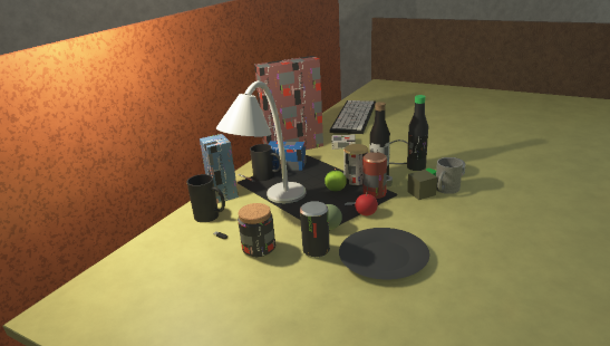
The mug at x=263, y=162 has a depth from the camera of 1.5 m.
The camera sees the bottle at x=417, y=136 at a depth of 1.5 m.
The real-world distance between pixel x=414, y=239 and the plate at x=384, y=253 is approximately 0.1 m.
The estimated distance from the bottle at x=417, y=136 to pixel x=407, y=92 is 0.8 m.
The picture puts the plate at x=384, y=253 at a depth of 1.2 m.
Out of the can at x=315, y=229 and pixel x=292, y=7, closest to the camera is the can at x=315, y=229.
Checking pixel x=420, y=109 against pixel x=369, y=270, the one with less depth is pixel x=369, y=270.
